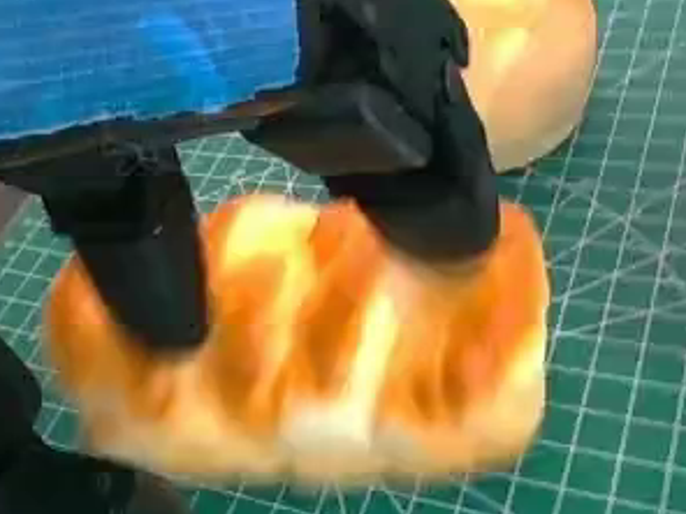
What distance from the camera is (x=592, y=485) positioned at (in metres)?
0.187

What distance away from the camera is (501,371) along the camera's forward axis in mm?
168

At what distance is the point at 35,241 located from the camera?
11.02 inches

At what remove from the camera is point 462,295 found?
0.564ft

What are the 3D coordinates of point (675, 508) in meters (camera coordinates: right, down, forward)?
(0.065, 0.049, 0.180)

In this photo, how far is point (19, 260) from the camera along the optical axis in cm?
27.6

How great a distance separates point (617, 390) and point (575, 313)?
0.023 m

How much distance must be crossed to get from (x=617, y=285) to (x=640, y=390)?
30mm

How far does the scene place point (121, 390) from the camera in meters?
0.175

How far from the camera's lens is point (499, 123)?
0.228 m

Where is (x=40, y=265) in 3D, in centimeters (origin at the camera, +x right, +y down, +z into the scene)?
(-9.2, 0.2, 27.2)

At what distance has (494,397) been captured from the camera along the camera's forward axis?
0.168 m

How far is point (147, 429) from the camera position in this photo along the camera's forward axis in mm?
174

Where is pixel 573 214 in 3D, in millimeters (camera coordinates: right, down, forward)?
(59, -11, 239)
